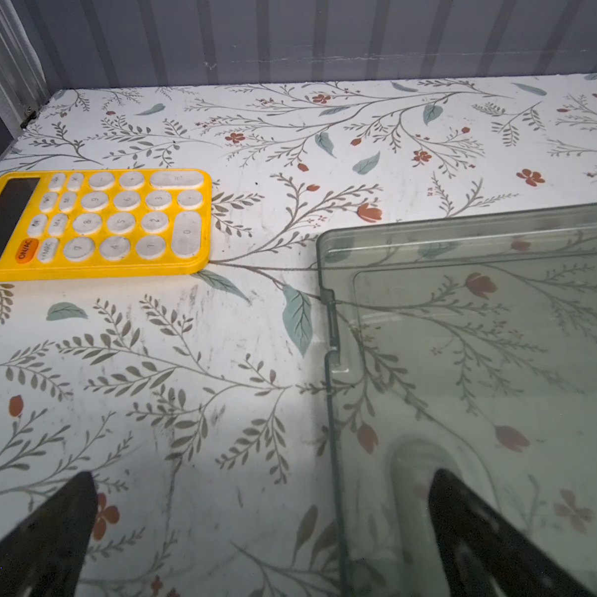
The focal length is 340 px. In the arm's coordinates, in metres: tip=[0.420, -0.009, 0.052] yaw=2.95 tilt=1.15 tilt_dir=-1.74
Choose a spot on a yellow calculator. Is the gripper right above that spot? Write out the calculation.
Yellow calculator: pixel (89, 224)
Spot straight below the gripper: (266, 516)
Offset right in the image ≈ -0.100 m
Offset up in the image ≈ 0.137 m
Image right, in the arm's axes = (cos(yaw), sin(yaw)) = (cos(2.95), sin(2.95)) = (-0.982, 0.190)
Image up, in the arm's axes = (-sin(yaw), cos(yaw)) = (-0.190, -0.982)
Move = offset right · image right + offset up · image up = -0.100 · (-0.982, 0.190) + 0.137 · (-0.190, -0.982) = (0.072, -0.154) m
New position = tip + move = (0.420, -0.009) + (0.072, -0.154) = (0.492, -0.163) m
Distance to move = √(0.072² + (-0.154)²) = 0.170 m
Lined up (within 0.02 m)? 0.170 ≥ 0.02, so no
